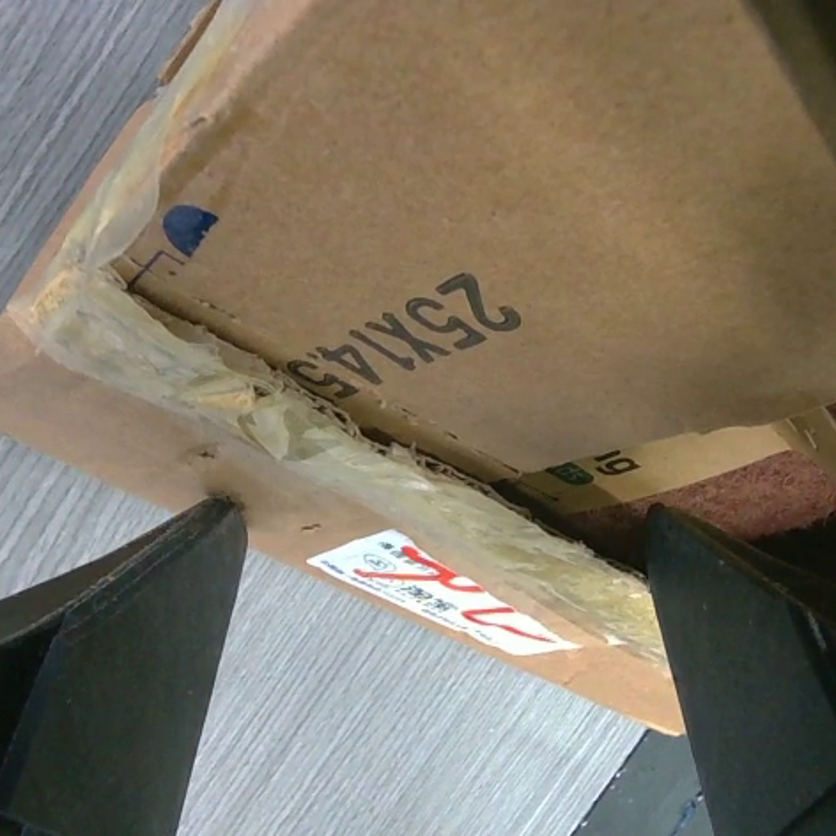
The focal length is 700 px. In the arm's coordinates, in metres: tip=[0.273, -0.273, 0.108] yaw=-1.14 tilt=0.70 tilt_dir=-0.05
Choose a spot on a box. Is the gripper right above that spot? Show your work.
Box: pixel (408, 257)
Spot straight below the gripper: (443, 514)
Offset right in the image ≈ -0.022 m
Offset up in the image ≈ 0.054 m
Image right, in the arm's axes = (cos(yaw), sin(yaw)) = (cos(-1.14), sin(-1.14)) = (0.418, -0.909)
Image up, in the arm's axes = (-sin(yaw), cos(yaw)) = (0.909, 0.418)
Move = offset right × image right + offset up × image up = -0.022 × (0.418, -0.909) + 0.054 × (0.909, 0.418) = (0.040, 0.043) m
Target = tip + move = (0.273, -0.273) + (0.040, 0.043) = (0.313, -0.230) m
Length of the move = √(0.040² + 0.043²) = 0.059 m
Lined up (within 0.02 m)? 0.059 ≥ 0.02, so no
